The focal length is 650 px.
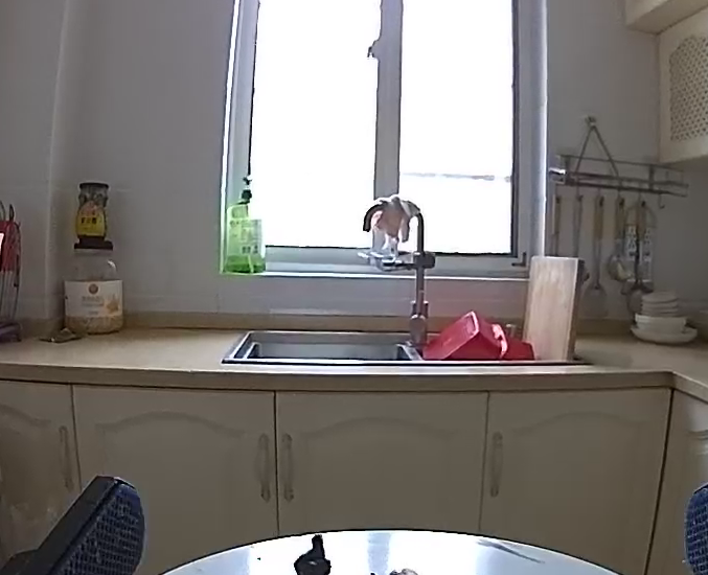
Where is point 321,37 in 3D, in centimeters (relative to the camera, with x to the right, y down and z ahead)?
(-11.2, -78.7, 194.2)

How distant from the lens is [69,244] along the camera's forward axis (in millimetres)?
1702

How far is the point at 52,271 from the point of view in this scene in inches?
63.85

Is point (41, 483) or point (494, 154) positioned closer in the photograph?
point (41, 483)

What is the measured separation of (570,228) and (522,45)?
0.628 metres

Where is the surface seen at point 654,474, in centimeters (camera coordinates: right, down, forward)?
(67.6, 42.3, 131.8)

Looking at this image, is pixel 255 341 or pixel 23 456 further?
pixel 255 341

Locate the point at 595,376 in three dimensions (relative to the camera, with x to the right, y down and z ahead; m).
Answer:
(0.507, 0.187, 1.294)

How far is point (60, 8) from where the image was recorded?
1.569m

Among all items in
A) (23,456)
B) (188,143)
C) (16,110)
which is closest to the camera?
(23,456)

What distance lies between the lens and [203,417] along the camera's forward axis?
4.127 feet

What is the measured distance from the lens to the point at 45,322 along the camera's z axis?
5.203 feet

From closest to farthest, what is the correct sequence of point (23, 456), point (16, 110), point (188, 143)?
point (23, 456)
point (16, 110)
point (188, 143)

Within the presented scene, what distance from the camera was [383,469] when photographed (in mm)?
1280

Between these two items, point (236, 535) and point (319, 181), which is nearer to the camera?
point (236, 535)

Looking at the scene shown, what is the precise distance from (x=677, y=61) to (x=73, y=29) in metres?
1.811

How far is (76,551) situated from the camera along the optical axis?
87 mm

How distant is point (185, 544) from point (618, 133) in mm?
1688

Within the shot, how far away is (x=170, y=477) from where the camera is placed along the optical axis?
126.1cm

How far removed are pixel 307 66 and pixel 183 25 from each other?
1.343ft

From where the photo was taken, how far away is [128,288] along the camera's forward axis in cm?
176.4

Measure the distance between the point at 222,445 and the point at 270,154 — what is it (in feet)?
3.205

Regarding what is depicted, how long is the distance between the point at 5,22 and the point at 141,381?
113.7 centimetres
